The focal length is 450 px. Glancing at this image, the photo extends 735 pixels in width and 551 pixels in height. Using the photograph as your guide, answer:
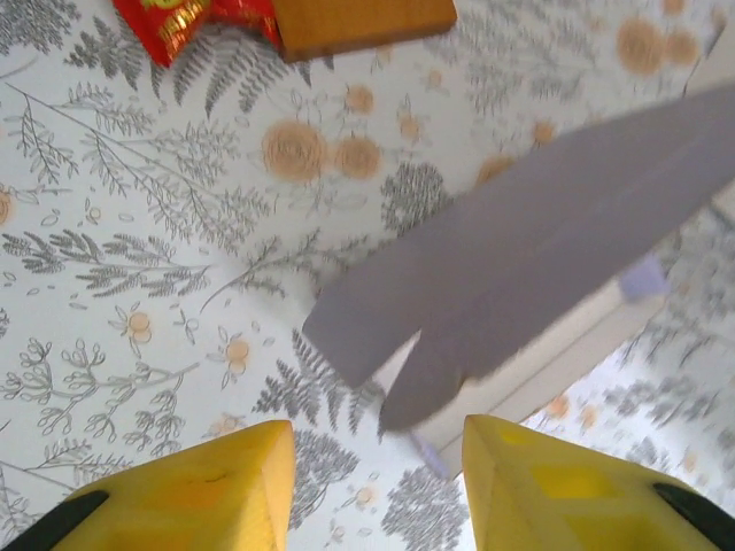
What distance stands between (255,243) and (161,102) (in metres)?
0.102

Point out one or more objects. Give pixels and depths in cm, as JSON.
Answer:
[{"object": "red packet", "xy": [191, 21], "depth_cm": 24.2}]

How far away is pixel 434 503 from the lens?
29.4cm

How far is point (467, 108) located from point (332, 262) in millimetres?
147

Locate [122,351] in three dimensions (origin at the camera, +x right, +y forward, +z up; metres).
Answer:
(-0.143, 0.255, -0.043)

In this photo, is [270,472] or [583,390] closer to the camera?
[270,472]

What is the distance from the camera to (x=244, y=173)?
0.909 ft

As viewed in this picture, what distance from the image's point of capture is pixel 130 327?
257mm

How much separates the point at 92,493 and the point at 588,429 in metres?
0.337

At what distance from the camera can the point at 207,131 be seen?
0.273 metres

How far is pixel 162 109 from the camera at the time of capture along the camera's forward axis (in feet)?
0.879

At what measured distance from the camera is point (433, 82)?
1.020ft

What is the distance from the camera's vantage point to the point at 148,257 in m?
0.261

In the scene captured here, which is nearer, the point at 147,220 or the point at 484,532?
the point at 484,532

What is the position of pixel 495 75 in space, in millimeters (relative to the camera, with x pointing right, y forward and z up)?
(90, 323, 146)

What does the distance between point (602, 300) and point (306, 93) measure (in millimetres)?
258

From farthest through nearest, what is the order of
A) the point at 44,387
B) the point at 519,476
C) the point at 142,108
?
the point at 142,108 → the point at 44,387 → the point at 519,476

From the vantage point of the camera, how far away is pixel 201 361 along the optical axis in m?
0.265
